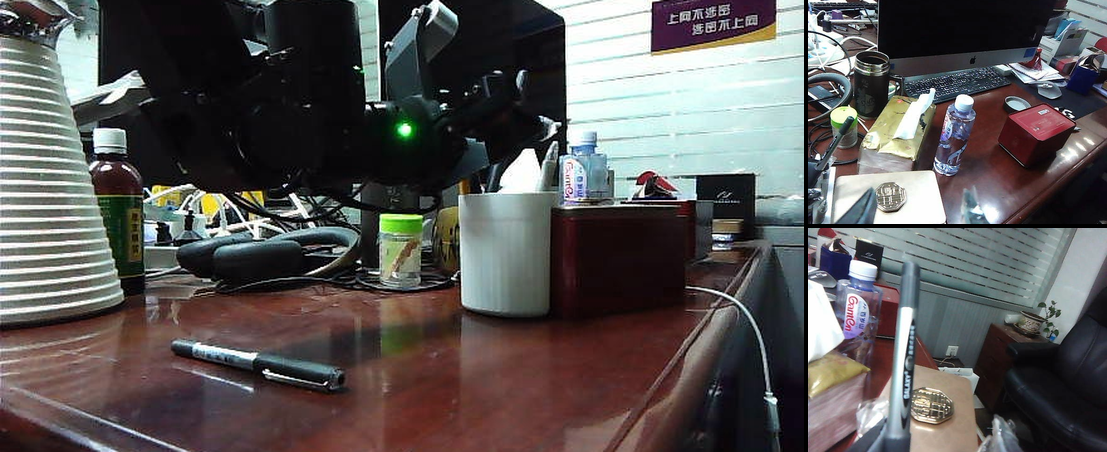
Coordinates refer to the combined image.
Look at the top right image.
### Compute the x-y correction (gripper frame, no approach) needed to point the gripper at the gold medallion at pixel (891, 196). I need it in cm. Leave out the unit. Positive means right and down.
-6.3, 21.0

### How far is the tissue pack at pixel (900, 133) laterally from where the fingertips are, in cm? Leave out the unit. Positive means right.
-7.0

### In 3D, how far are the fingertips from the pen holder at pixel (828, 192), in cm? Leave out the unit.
28.2

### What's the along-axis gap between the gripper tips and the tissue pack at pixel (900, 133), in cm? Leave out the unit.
28.0

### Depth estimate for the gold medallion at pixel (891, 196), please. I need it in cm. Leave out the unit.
34.0

